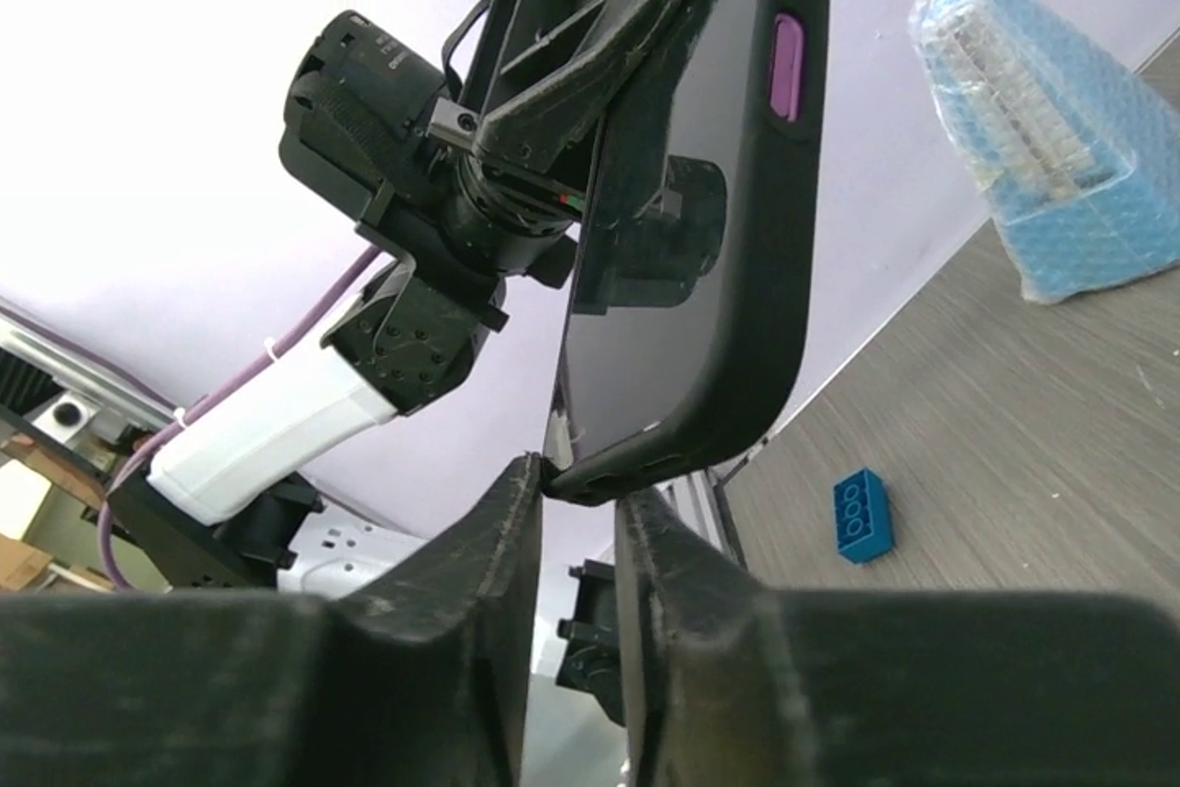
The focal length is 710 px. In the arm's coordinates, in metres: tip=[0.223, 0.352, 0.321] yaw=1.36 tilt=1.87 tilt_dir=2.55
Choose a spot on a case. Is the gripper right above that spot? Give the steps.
Case: pixel (712, 246)
Going straight down, the gripper lands: below the picture
Error right in the picture ≈ 0.055 m
Error up in the picture ≈ -0.038 m (measured parallel to the ground, though from here the point appears above the landing spot)
Picture right, in the arm's axes = (cos(yaw), sin(yaw)) = (cos(1.36), sin(1.36)) = (0.209, 0.978)
Picture up, in the arm's axes = (-sin(yaw), cos(yaw)) = (-0.978, 0.209)
Move = error right · picture right + error up · picture up = 0.055 · (0.209, 0.978) + (-0.038) · (-0.978, 0.209) = (0.049, 0.046) m
Target = tip + move = (0.223, 0.352) + (0.049, 0.046) = (0.272, 0.398) m
Length of the move = √(0.049² + 0.046²) = 0.067 m
Lined up (within 0.02 m)? 0.067 ≥ 0.02, so no
